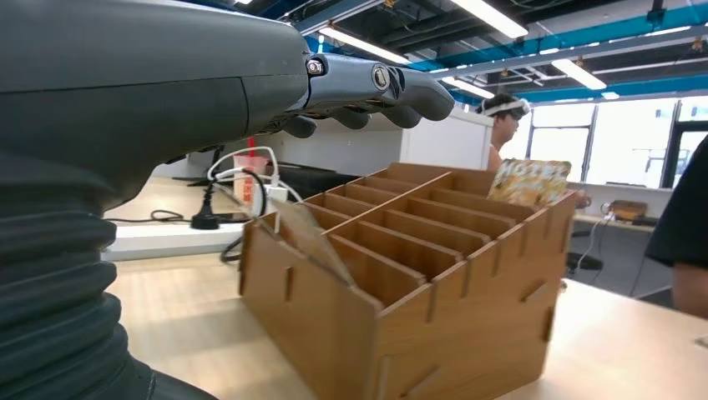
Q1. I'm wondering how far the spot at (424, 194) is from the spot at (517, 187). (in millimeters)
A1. roughly 70 mm

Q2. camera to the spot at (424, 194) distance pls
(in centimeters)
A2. 28.9 cm from the camera.

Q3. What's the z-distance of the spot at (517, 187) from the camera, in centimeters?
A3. Somewhere near 24.7 cm.

